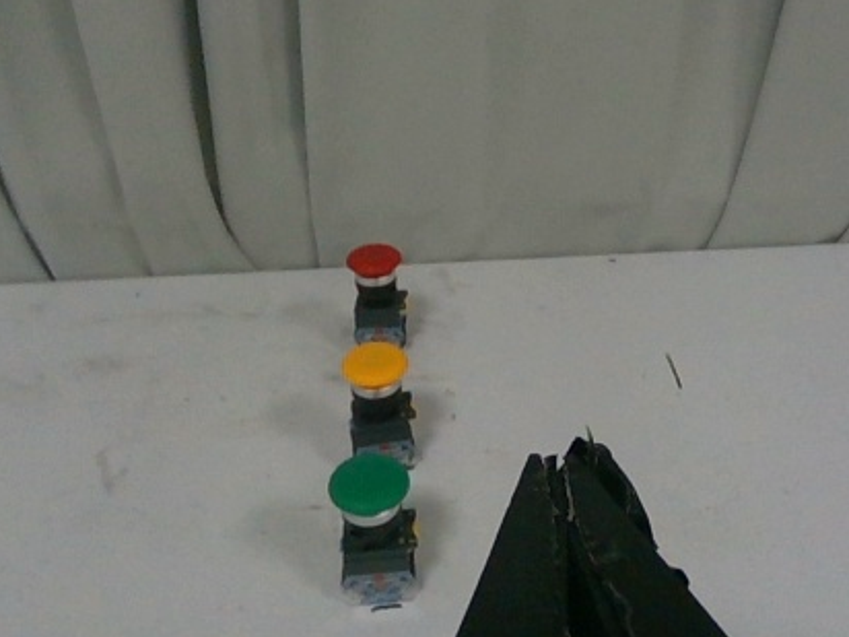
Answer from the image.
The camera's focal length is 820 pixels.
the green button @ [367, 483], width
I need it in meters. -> 0.04 m
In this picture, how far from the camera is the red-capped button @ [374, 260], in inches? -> 22 in
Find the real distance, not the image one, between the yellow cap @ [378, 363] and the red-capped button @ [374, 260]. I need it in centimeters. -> 11 cm
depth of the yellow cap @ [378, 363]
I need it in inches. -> 18 in
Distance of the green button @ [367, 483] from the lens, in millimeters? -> 388 mm
